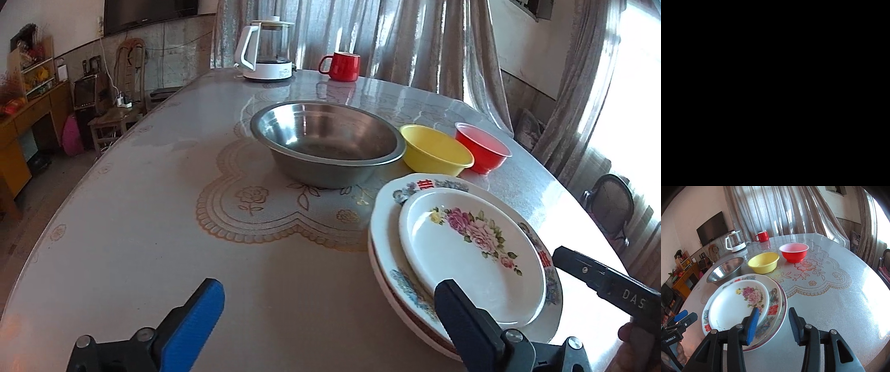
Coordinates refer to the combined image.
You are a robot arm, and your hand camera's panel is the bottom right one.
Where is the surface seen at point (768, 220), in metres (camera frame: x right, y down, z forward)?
(-0.096, -1.313, 1.423)

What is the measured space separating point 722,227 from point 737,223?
43.5 centimetres

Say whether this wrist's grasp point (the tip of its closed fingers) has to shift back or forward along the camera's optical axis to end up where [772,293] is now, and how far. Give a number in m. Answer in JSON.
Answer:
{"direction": "forward", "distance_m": 0.045}

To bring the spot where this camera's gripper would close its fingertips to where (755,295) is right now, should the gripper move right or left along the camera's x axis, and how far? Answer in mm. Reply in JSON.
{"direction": "left", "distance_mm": 43}

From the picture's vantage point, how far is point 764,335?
0.373 ft

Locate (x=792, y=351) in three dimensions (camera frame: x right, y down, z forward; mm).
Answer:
(31, 110, 116)

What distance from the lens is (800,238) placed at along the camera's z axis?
1.895 ft

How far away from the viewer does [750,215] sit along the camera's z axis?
1.322m

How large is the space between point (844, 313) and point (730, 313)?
0.846 ft

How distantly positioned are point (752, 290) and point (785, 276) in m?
0.112

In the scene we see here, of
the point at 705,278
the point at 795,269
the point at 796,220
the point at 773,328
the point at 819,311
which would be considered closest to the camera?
the point at 773,328

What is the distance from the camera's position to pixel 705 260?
1890 millimetres

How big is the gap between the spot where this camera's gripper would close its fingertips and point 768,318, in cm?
2.0

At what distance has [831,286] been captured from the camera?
0.198 meters

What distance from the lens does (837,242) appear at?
1262 millimetres

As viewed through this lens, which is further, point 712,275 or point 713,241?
point 713,241

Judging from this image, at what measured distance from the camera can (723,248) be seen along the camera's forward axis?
73.83 inches

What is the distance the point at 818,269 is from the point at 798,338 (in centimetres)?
25.5

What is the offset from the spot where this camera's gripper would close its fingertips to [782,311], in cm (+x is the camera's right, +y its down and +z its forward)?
(1.3, 0.6, 1.3)

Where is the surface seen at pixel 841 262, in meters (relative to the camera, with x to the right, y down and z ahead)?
(0.278, -0.098, 0.271)

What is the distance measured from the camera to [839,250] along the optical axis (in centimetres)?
35.4

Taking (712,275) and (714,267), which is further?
(714,267)

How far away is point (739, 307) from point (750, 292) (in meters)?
0.047

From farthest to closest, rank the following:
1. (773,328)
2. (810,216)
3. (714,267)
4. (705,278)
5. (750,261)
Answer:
(810,216), (714,267), (705,278), (750,261), (773,328)

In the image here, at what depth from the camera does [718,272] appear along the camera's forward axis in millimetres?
340

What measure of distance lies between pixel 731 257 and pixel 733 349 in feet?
2.204

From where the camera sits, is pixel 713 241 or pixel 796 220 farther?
pixel 713 241
